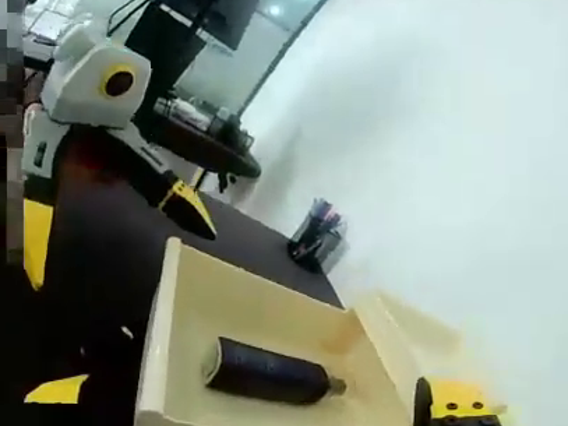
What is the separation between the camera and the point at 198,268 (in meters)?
0.192

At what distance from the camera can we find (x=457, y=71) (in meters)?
0.591

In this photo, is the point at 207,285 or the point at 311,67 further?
the point at 311,67

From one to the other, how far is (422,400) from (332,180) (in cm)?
78.0

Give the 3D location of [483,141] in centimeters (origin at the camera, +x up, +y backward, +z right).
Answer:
(14.7, -46.5, 38.3)

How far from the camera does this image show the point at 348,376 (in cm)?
21.6

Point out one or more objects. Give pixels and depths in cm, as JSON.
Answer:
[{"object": "drawer", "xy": [182, 331], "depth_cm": 17.6}]

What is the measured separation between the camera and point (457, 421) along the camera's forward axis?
6.3cm

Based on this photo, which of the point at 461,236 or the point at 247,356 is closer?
the point at 247,356

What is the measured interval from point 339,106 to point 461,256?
2.509 ft

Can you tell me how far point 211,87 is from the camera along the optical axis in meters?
2.245

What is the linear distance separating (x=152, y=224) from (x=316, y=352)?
0.964ft

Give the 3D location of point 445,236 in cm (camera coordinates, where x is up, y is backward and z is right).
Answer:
(-3.4, -46.1, 28.2)

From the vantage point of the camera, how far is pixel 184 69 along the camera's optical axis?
1.068 meters

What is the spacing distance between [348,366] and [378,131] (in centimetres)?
67.7

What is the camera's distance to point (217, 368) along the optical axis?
0.154m

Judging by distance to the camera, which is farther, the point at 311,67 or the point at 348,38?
the point at 311,67

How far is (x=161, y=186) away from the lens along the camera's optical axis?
0.727 feet
